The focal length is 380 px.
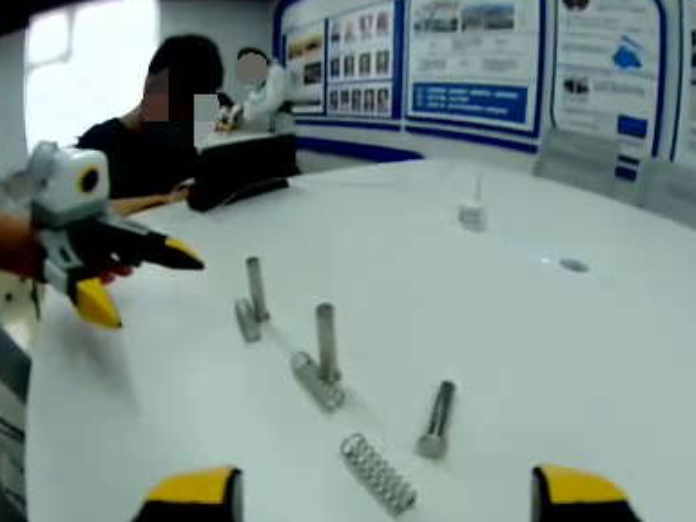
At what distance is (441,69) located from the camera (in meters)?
2.472

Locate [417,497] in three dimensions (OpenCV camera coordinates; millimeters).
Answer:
(34, 124, 170)

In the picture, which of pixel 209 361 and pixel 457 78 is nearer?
pixel 209 361

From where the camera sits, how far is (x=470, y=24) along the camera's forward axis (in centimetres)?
214.9

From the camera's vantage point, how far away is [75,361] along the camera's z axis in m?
0.275

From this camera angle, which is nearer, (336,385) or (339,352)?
(336,385)

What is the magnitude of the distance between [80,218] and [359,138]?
335.8 cm

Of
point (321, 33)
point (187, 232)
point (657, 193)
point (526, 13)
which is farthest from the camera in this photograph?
point (321, 33)

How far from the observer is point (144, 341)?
1.004ft

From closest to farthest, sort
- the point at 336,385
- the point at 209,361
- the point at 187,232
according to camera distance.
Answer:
the point at 336,385 < the point at 209,361 < the point at 187,232

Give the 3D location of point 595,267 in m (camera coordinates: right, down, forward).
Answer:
(0.326, 0.003, 0.430)

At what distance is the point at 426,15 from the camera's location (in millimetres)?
2415

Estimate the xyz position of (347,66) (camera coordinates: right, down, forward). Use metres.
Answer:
(-0.048, -1.872, 3.332)

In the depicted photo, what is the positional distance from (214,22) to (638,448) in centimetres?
502.9

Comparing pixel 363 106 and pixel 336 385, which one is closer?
pixel 336 385

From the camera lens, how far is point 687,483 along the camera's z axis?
0.134 m

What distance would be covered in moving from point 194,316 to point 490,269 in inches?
12.81

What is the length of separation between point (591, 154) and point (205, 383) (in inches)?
78.15

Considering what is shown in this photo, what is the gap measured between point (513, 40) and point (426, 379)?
2.437 m

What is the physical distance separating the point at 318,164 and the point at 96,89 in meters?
2.679

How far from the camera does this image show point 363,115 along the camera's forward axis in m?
3.313

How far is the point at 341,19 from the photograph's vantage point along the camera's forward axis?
320.4 centimetres

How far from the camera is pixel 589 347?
0.277 m
